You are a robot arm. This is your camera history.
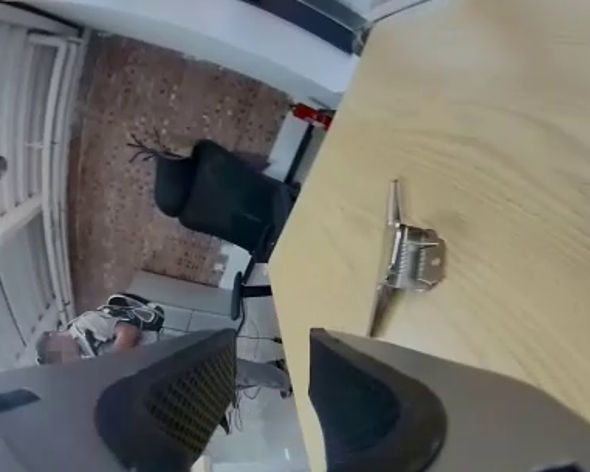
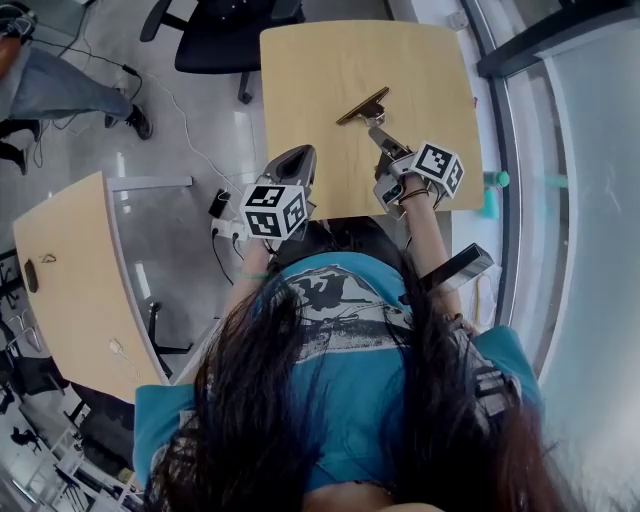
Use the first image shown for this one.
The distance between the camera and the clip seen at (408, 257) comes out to 20.7 cm.
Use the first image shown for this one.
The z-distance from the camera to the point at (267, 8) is 91.0 cm.
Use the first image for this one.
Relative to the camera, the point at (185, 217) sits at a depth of 110.5 cm.
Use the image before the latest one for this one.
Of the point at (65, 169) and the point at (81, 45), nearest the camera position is the point at (81, 45).
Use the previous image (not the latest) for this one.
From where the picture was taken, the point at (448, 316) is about 18.0 cm away.
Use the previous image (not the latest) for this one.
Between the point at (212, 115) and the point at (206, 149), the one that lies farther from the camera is the point at (212, 115).
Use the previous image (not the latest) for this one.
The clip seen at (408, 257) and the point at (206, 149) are 89.0 cm apart.
